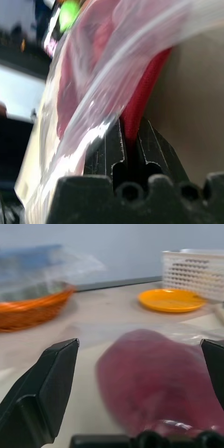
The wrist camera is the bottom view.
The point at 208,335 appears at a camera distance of 33.8 cm.
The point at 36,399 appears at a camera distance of 6.0 cm.
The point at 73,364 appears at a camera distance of 9.8 cm.
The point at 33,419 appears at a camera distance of 6.3 cm.
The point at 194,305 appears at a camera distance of 47.8 cm.
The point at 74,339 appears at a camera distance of 10.2 cm.
